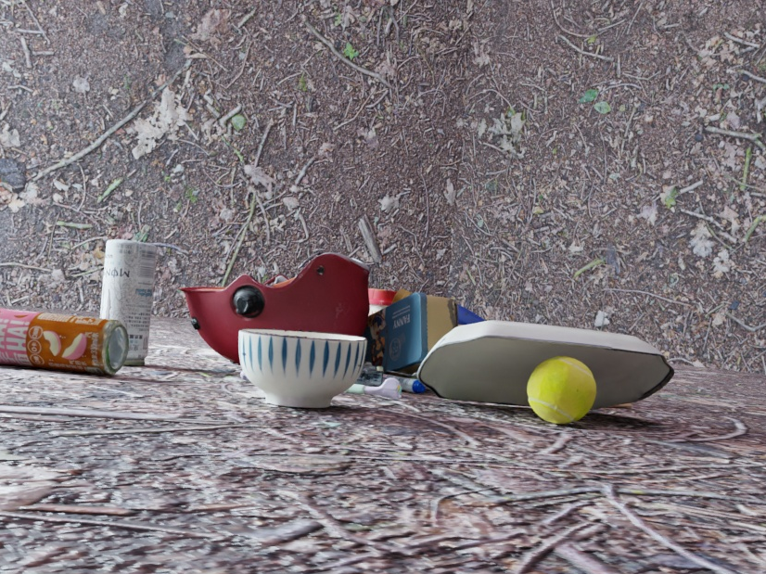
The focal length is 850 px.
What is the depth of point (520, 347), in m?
1.05
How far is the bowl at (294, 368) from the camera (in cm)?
77.6
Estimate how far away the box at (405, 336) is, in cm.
106.2
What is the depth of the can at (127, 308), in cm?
101.8
